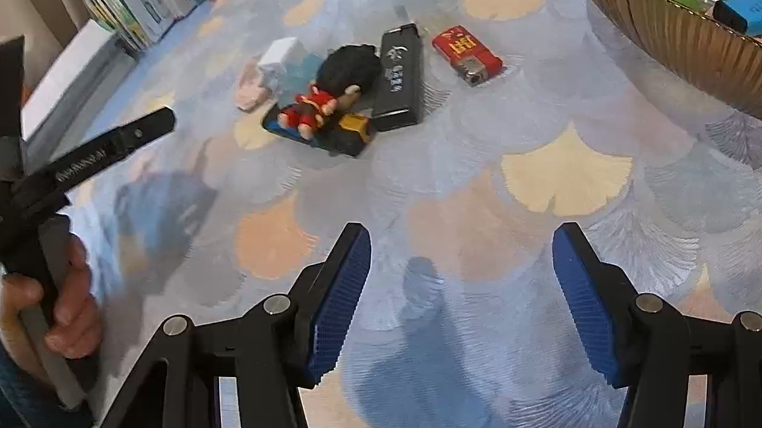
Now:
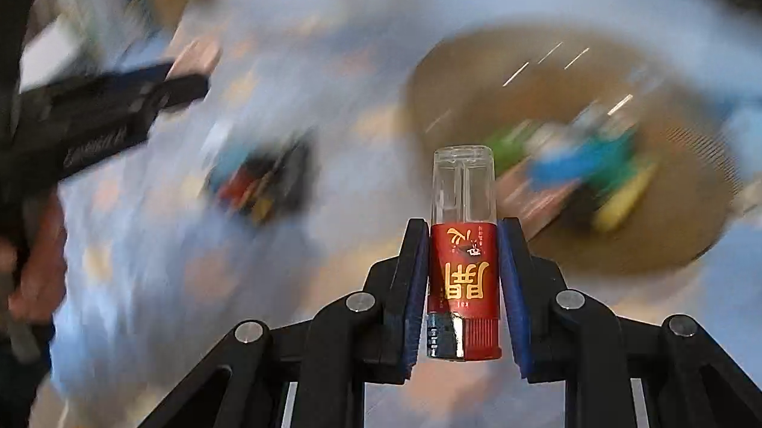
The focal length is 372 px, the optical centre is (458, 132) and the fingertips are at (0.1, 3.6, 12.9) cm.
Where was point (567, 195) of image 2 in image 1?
out of view
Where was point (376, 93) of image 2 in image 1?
out of view
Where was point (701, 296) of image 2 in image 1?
out of view
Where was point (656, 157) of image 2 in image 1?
out of view
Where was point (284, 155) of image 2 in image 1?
[375, 57]
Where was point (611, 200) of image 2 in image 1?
out of view
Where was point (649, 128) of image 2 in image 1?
out of view
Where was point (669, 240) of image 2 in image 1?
out of view
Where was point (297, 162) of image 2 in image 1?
[395, 62]
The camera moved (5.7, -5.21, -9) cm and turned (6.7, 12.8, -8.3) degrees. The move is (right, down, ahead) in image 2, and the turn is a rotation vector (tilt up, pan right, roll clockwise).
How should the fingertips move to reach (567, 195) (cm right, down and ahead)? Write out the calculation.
Same point in image 1: out of view, so can't triangulate
Depth by eye ≈ 26.3 cm
Right of the camera ≈ 8.0 cm
Down from the camera ≈ 4.6 cm
From the fingertips = (right, down, depth) - fingertips = (8.0, 4.6, 26.3) - (0.1, 3.6, 12.9) = (7.9, 1.0, 13.4) cm
Would closing now pinch that exact spot? no
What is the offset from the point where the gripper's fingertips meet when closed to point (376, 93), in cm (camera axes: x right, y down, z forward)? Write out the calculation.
Same point in image 1: out of view, so can't triangulate
Depth by eye ≈ 37.1 cm
Right of the camera ≈ -8.4 cm
Down from the camera ≈ -4.0 cm
From the fingertips = (right, down, depth) - fingertips = (-8.4, -4.0, 37.1) - (0.1, 3.6, 12.9) = (-8.5, -7.6, 24.2) cm
Would closing now pinch that exact spot? no
